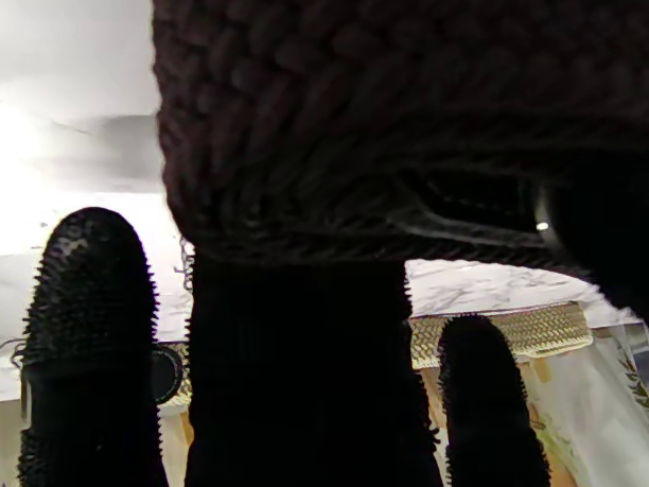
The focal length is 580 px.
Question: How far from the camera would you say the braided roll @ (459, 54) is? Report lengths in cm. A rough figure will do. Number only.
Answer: 6

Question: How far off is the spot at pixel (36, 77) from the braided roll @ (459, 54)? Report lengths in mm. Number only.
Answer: 68

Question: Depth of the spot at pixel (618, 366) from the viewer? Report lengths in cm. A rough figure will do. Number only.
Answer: 128

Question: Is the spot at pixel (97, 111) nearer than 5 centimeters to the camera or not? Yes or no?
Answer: No.

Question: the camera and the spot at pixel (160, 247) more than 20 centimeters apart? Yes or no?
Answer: No.

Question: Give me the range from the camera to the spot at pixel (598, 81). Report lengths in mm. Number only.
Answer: 58

